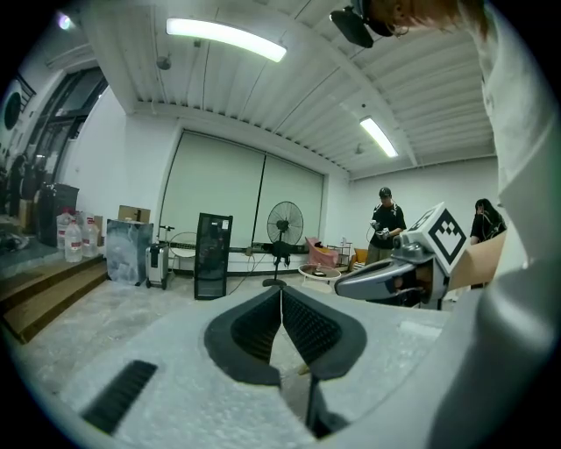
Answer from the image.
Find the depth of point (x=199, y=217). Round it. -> 53 in
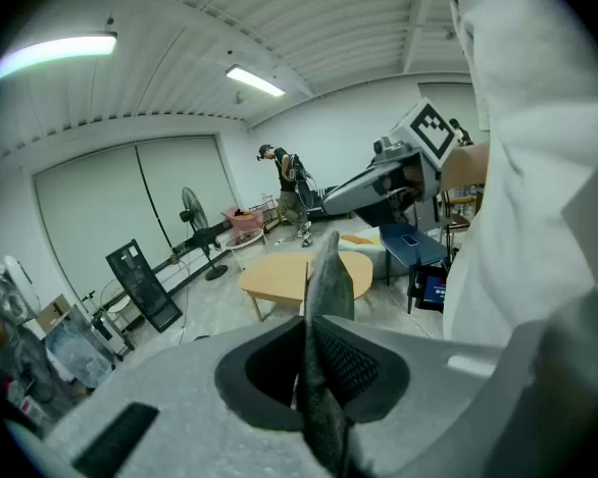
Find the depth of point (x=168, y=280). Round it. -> 81 in
